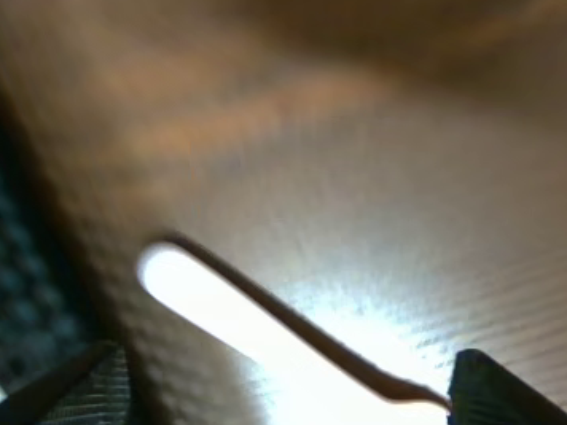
**Check whether the spot at pixel (550, 271) lies at a greater depth than the spot at pixel (190, 381).
a) Yes
b) No**
b

**So how far is the spot at pixel (190, 381) from the spot at pixel (561, 331)?
a) 14.0 centimetres
b) 6.6 centimetres**
a

**In three-dimensional space, how far apart are the spot at pixel (150, 338) and the spot at pixel (477, 376)?
a) 28.5 centimetres
b) 7.9 centimetres
c) 15.0 centimetres
d) 4.2 centimetres**
c

**need distance the spot at pixel (287, 94) to the spot at pixel (527, 296)
a) 11.0 centimetres
b) 43.5 centimetres
c) 5.6 centimetres
d) 21.9 centimetres**
a

**Less than 40 centimetres from the camera: is that where the spot at pixel (287, 94) is?
a) No
b) Yes**
b

**Does the spot at pixel (477, 376) fall at a range of less than 18 centimetres from the camera?
a) Yes
b) No**
a

**Range to the spot at pixel (527, 296)?
a) 18.2 centimetres
b) 29.0 centimetres
c) 7.1 centimetres
d) 11.4 centimetres**
a

